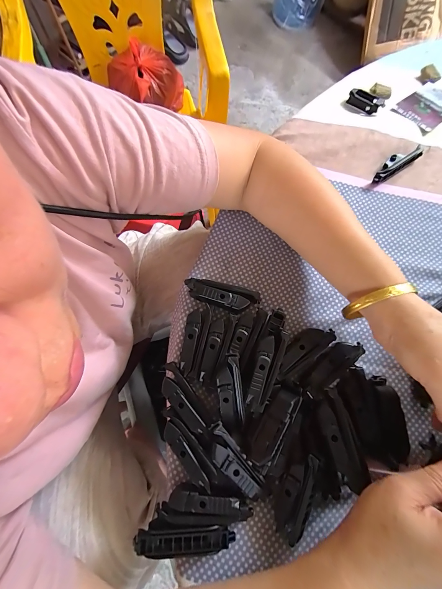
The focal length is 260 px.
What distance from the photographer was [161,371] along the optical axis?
0.860 metres

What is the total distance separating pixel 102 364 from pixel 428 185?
0.460 metres

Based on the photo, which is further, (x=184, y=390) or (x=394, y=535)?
(x=184, y=390)

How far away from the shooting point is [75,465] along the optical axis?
13.02 inches

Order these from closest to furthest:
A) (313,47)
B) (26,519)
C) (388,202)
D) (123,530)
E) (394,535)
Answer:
(394,535)
(26,519)
(123,530)
(388,202)
(313,47)

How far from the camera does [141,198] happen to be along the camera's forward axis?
231mm

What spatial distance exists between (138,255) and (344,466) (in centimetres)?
34.7

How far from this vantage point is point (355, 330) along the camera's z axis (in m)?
0.282

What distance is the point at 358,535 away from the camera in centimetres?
17.8

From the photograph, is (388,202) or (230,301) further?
(388,202)

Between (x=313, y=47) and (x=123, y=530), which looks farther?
(x=313, y=47)

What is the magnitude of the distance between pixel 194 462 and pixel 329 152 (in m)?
0.383

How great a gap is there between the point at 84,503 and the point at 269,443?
0.794 feet

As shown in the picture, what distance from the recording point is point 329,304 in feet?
0.952

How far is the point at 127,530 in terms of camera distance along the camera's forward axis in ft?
0.957

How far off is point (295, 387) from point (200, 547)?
150mm

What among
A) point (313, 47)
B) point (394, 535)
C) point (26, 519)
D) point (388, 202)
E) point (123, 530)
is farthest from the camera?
point (313, 47)

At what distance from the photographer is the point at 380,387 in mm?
254

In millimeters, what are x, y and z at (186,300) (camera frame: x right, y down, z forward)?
(-38, 6, 290)

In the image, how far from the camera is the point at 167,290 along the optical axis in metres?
0.378

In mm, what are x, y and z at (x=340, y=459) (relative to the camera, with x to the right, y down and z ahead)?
(97, 134, 213)

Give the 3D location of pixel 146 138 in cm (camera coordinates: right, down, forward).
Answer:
(-5.9, -12.3, 20.7)

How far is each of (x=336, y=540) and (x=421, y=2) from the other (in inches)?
86.07
